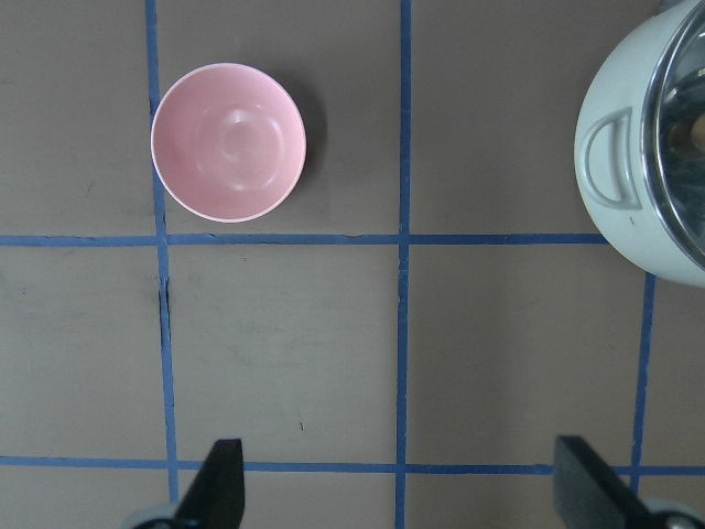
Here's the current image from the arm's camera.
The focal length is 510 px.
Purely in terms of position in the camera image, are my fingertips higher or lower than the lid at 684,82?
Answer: lower
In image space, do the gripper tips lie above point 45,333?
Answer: no
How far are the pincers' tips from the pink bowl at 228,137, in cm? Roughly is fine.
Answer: about 39 cm
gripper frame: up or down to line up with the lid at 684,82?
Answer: up
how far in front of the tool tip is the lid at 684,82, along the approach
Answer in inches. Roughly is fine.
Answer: about 11 in
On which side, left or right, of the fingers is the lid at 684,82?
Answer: right
